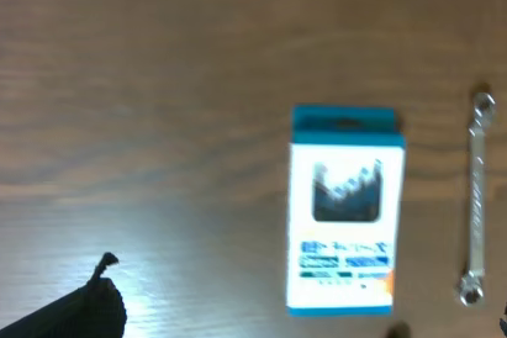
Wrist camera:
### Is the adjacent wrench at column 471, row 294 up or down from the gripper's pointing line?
It's down in the gripper's frame.

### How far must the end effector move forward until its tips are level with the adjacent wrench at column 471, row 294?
It's 17.6 centimeters.

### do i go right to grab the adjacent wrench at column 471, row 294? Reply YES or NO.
YES

